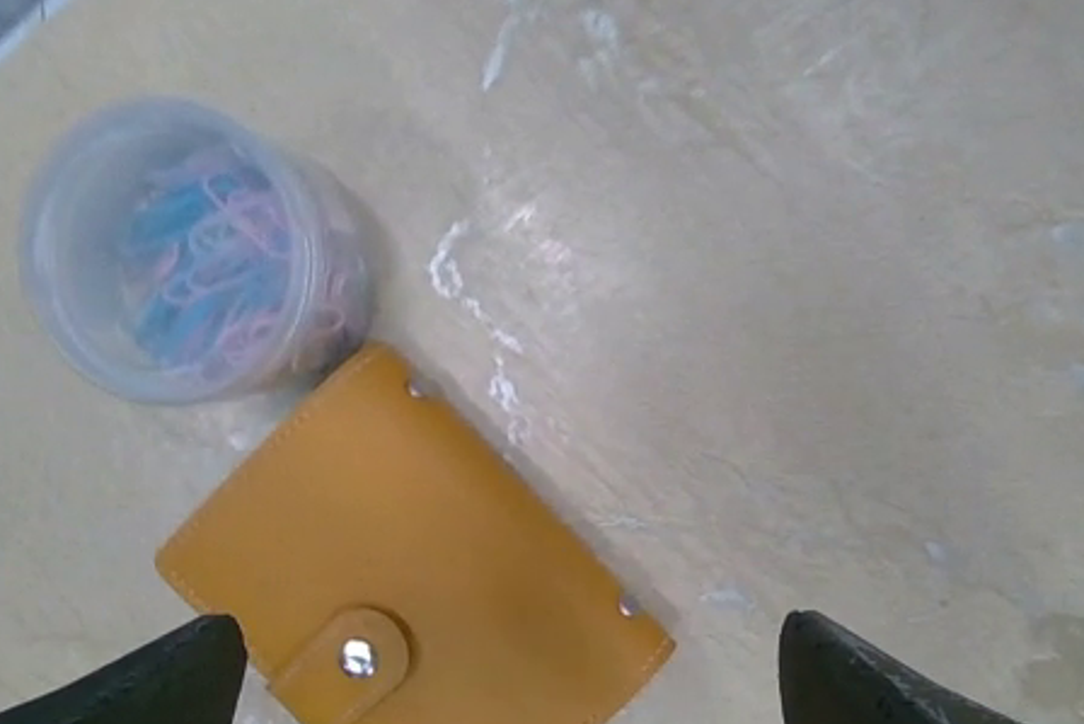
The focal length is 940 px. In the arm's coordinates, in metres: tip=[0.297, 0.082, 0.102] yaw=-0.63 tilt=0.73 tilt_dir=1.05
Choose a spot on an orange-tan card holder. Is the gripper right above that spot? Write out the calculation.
Orange-tan card holder: at (441, 633)
Going straight down, the gripper lands at: (550, 549)
Offset right in the image ≈ -0.025 m
Offset up in the image ≈ -0.020 m
Image right, in the arm's axes = (cos(yaw), sin(yaw)) = (cos(-0.63), sin(-0.63)) = (0.808, -0.589)
Image up, in the arm's axes = (-sin(yaw), cos(yaw)) = (0.589, 0.808)
Move = offset right * image right + offset up * image up = -0.025 * (0.808, -0.589) + (-0.020) * (0.589, 0.808) = (-0.032, -0.001) m
New position = tip + move = (0.297, 0.082) + (-0.032, -0.001) = (0.265, 0.081) m
Distance to move = sqrt((-0.032)^2 + (-0.001)^2) = 0.032 m
Lined up (within 0.02 m)? 0.032 >= 0.02, so no
